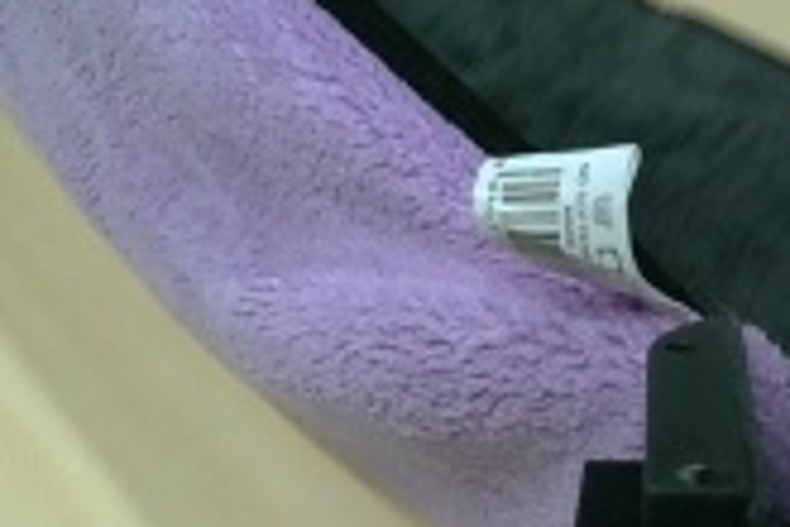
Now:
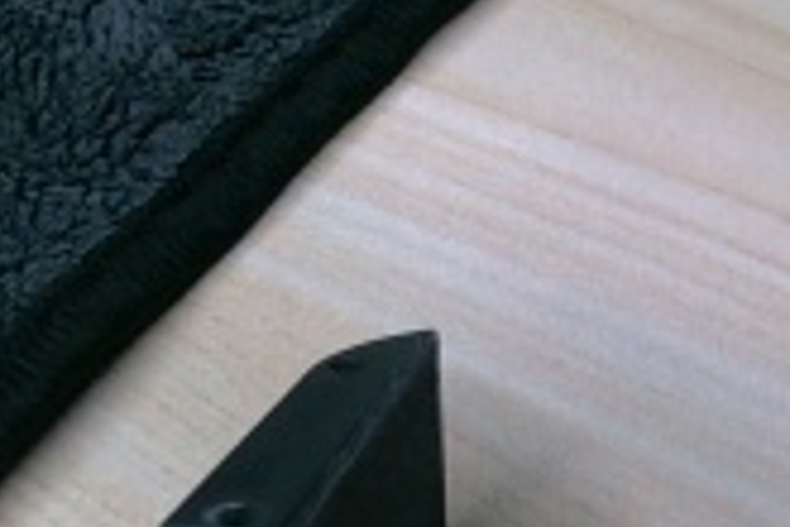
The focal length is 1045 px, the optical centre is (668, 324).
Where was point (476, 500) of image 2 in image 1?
out of view
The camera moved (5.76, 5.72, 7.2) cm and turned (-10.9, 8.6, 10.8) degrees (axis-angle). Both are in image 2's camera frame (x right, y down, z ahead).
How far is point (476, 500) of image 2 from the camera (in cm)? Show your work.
Match in image 1: out of view, so can't triangulate
Estimated depth ≈ 11.0 cm
